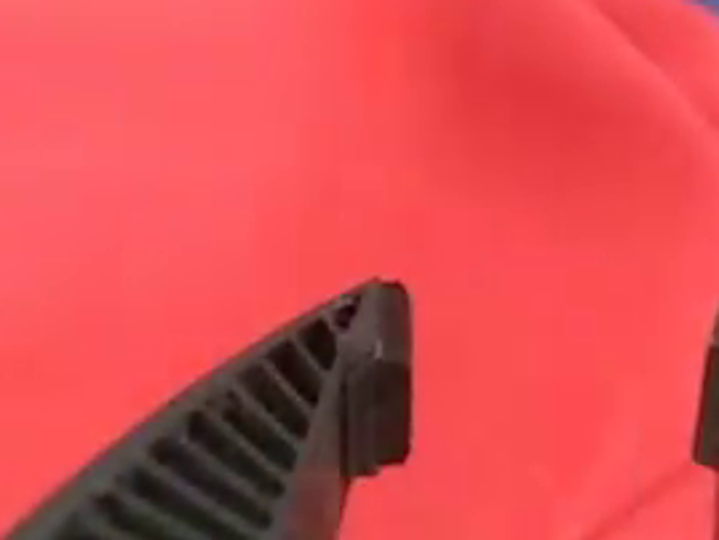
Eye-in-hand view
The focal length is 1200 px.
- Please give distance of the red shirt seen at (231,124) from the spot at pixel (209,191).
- around 0.011 m
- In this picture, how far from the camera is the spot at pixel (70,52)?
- around 0.187 m
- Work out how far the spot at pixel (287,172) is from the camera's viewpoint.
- around 0.191 m
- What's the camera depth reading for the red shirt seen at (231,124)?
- around 0.189 m
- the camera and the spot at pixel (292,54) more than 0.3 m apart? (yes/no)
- no
